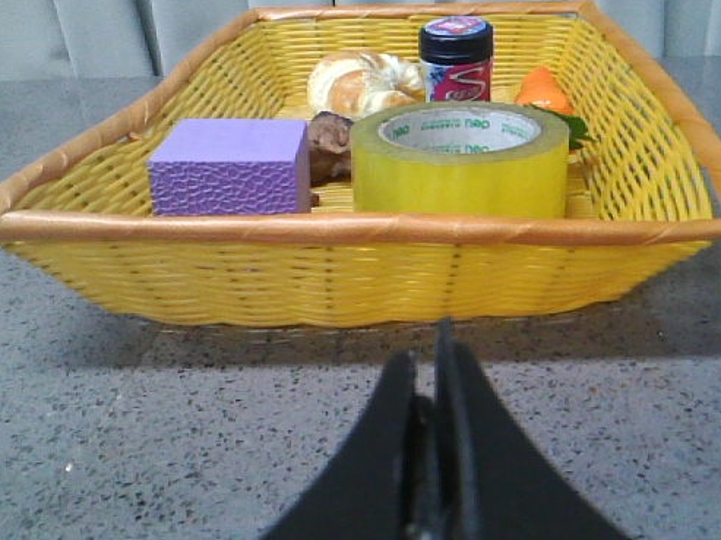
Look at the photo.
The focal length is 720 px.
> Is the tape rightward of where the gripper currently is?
Yes
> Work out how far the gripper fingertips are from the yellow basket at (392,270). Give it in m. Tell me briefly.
approx 0.148 meters
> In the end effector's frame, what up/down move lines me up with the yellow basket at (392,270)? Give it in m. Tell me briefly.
Move 0.044 meters down.
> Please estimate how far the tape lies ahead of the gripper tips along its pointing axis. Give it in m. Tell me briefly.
0.210 meters forward.
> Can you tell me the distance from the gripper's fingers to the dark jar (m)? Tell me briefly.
approx 0.355 meters
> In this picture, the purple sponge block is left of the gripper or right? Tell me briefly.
Pretty sure it's left.
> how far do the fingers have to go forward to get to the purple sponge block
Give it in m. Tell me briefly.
0.187 meters from the fingertips.
